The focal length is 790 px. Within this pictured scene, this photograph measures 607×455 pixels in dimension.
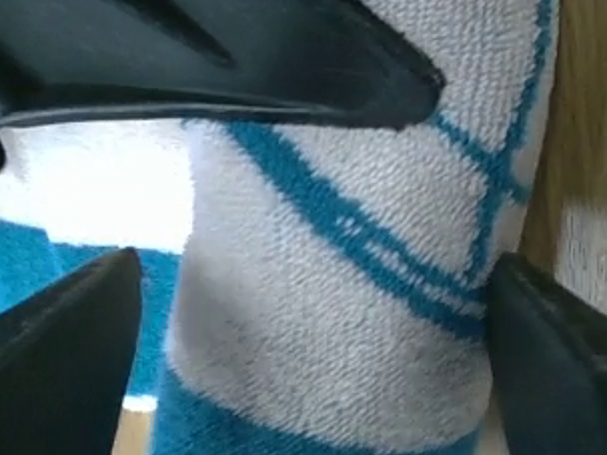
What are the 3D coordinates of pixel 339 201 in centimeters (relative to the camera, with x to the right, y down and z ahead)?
(0.6, -0.4, 13.1)

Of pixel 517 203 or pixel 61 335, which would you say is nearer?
pixel 61 335

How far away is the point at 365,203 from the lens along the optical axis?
0.428 feet

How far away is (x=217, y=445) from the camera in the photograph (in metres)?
0.147

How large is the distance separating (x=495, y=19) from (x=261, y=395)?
0.252 ft

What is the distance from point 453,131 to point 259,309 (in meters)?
0.046

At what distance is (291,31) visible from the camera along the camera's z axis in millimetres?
121

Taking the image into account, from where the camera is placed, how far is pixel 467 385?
146 mm

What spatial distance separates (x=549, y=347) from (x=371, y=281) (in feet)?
0.126

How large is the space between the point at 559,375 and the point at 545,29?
0.062 m

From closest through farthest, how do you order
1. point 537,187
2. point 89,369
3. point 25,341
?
point 25,341 → point 89,369 → point 537,187

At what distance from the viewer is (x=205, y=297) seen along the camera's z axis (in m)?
0.146

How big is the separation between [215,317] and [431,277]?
40mm

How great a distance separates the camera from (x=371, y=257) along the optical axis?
0.133m

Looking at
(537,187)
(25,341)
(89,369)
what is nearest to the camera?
(25,341)

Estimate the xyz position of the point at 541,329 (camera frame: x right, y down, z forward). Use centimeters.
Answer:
(3.2, 1.4, 10.6)

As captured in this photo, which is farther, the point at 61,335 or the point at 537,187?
the point at 537,187

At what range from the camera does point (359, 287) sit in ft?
0.442

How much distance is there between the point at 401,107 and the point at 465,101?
0.037ft

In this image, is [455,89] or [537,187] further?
[537,187]

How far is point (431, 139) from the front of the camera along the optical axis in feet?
0.416

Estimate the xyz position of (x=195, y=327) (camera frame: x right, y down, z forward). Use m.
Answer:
(-0.020, 0.018, 0.149)

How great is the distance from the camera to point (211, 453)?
14.8cm
